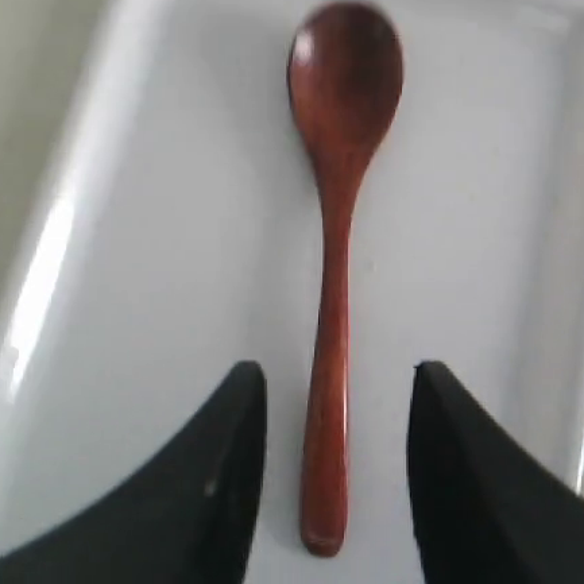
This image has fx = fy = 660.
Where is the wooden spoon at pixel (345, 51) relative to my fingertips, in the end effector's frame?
0.2 cm right, 4.9 cm up, 14.2 cm forward
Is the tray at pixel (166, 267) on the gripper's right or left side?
left
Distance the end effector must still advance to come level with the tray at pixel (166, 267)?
11.6 cm
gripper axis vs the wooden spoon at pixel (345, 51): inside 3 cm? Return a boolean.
false
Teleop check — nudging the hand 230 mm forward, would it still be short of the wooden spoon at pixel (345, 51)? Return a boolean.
false
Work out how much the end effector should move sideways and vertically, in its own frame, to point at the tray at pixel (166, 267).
6.1 cm left, 2.2 cm down
